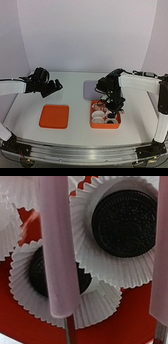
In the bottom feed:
The dark cookies near (124, 223) appears at a camera distance of 13.4 cm.
Relative to the camera, the surface at (105, 205) sits at a depth of 13.0 cm.
The segment joining the surface at (135, 195) and the dark cookies near (124, 223) has a length of 1.8 cm.
